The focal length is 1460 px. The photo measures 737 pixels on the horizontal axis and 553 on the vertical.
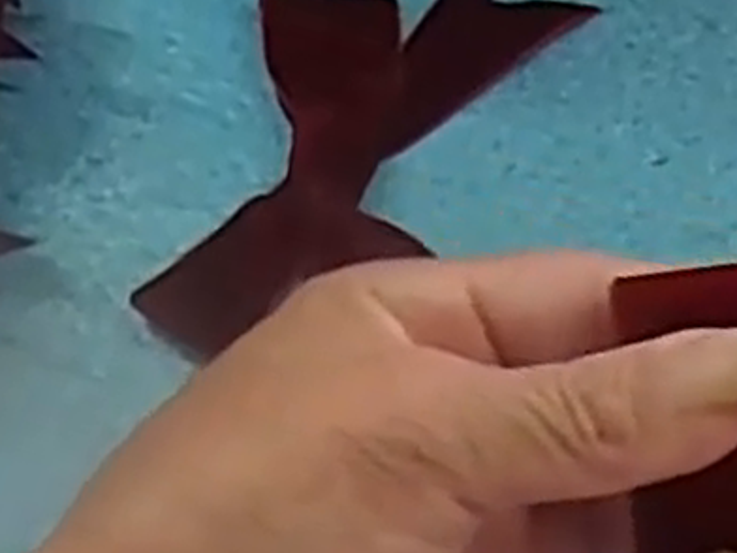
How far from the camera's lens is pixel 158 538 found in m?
0.206

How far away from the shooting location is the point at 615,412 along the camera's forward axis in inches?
8.24

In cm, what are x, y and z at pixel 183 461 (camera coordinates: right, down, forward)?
(-2.6, 2.6, 21.2)

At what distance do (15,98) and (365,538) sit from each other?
0.810 ft

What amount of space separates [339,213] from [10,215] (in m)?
0.090

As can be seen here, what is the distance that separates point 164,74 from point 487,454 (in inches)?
9.12

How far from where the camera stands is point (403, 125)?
0.391 metres

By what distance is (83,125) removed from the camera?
0.408 m

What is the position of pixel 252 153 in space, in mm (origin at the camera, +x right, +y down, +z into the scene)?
(-31, -33, 398)

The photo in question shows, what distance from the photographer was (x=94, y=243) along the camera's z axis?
0.392 metres

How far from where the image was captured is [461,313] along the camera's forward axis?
244mm

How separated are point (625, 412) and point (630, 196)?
17.6 cm

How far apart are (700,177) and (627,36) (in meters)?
0.050

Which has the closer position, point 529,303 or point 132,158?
point 529,303

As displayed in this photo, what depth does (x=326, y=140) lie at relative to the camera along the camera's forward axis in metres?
0.386

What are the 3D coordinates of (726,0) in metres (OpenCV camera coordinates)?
(0.101, -0.078, 0.402)

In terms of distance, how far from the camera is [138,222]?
1.289 ft

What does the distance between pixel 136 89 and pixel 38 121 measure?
2.8 centimetres

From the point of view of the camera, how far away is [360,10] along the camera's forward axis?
408 mm

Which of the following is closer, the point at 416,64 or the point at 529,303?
the point at 529,303
